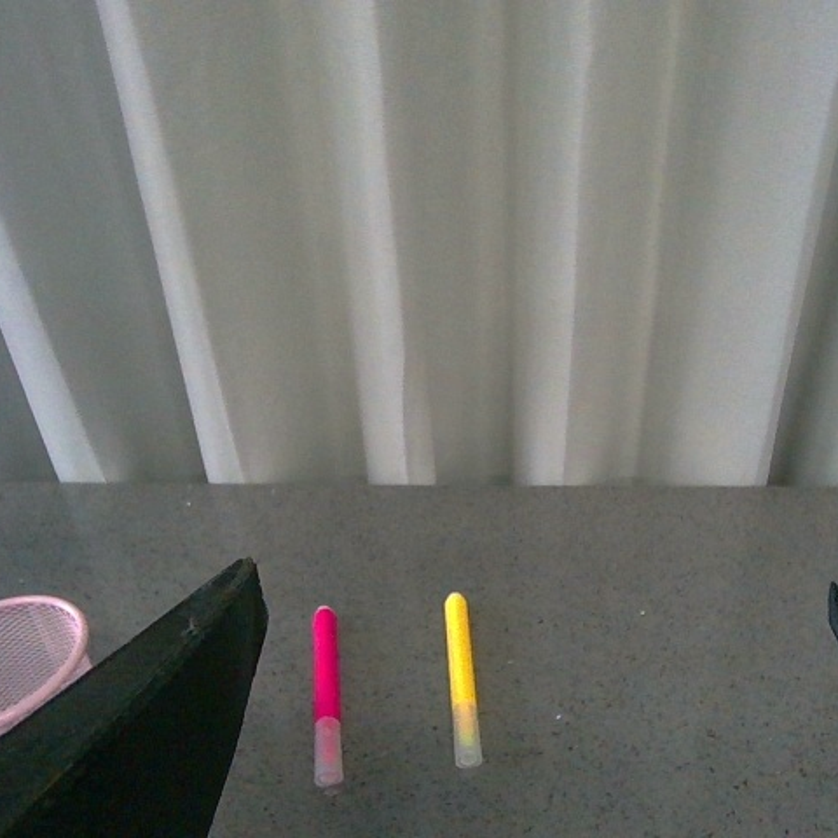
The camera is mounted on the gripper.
Counting only the direction the gripper points, the pink pen near (327, 655) is ahead of the jaw tips by 0.246 m.
The fingertips will meet the yellow marker near (458, 641) after a gripper-frame move of 0.024 m to the left, 0.290 m down and 0.257 m forward.
On the wrist cam picture, the pink pen near (327, 655) is away from where the fingers aim, vertically, by 0.291 m down.
Measured left/right from the fingertips, the pink pen near (327, 655) sits 0.110 m to the left.
